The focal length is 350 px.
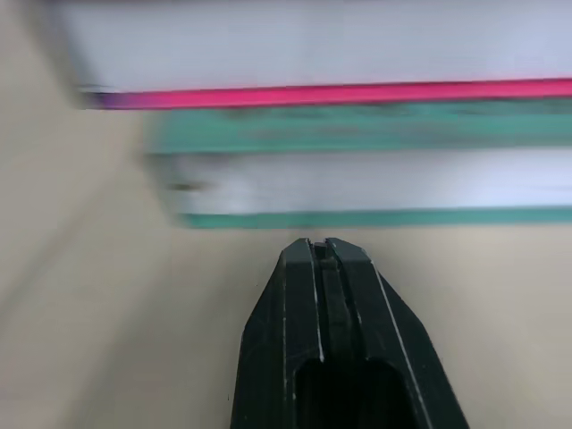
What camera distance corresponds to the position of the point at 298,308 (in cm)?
6.3

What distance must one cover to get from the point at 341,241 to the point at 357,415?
3.8cm

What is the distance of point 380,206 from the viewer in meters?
0.110

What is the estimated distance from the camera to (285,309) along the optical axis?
0.204 ft

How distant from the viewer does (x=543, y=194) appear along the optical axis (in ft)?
0.342

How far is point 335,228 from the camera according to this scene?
107 mm

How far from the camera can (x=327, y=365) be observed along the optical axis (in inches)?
2.25

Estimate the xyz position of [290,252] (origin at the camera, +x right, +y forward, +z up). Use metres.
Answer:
(0.002, 0.081, -0.009)

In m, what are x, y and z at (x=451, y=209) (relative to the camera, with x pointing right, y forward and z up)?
(0.053, 0.109, 0.001)

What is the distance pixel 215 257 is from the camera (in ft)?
0.343

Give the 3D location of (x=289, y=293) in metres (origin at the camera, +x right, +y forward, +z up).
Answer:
(0.001, 0.066, -0.015)

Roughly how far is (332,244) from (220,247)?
3.8 cm

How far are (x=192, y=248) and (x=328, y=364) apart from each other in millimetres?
62

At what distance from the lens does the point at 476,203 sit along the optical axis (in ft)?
0.350

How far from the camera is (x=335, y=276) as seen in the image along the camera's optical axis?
7.2cm

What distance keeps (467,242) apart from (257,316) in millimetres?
72

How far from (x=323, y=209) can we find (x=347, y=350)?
0.187 ft
